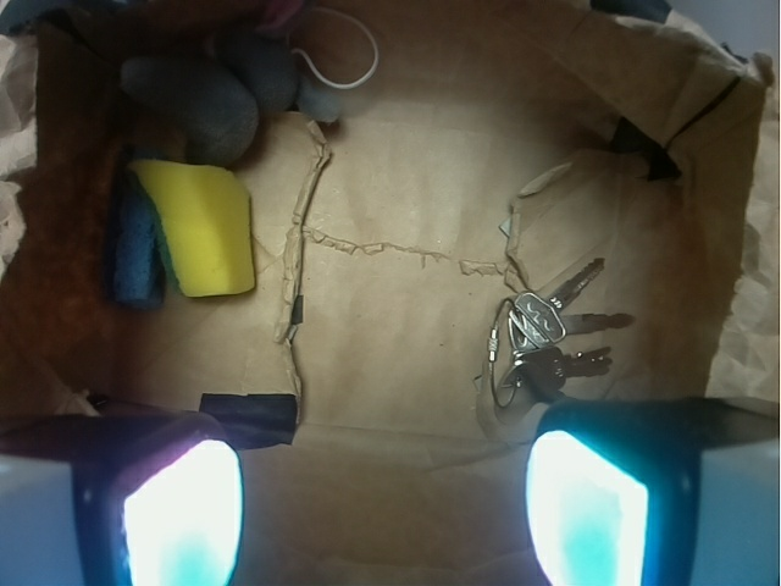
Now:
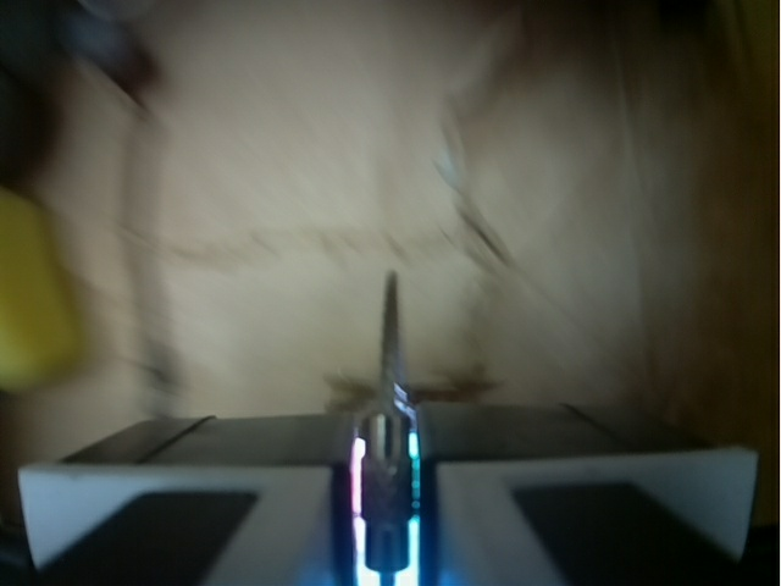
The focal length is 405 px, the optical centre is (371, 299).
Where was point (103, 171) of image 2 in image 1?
[295, 187]
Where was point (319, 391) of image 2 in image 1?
[401, 349]
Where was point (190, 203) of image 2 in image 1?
[347, 219]
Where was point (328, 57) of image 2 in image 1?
[449, 149]
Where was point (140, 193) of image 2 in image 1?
[317, 206]
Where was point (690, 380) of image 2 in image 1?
[625, 382]
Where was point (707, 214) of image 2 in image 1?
[651, 286]
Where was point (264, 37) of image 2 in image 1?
[412, 127]
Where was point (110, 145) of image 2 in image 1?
[303, 172]
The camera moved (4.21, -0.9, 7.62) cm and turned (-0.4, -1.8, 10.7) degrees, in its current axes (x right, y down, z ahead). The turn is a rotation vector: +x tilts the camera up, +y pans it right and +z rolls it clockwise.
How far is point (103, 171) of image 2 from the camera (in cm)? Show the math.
In image 1: (295, 187)
Lens distortion: too large to triangulate
Depth: about 11.8 cm
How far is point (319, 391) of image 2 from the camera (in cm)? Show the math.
In image 1: (401, 349)
Lens distortion: small
Corrected for the turn = (401, 349) rotated by (0.4, 1.8, -10.7) degrees = (422, 339)
Disparity in x = 422 - 319 = 103 px
Pixels from centre = 422 - 371 = 51 px
Depth = (focal length * move right - pixels from centre * move ahead) / disparity = (405 * 4.21 - 51 * 7.62) / 103 = (1705.05 - 388.62) / 103 = 1316.43 / 103 = 12.8 cm
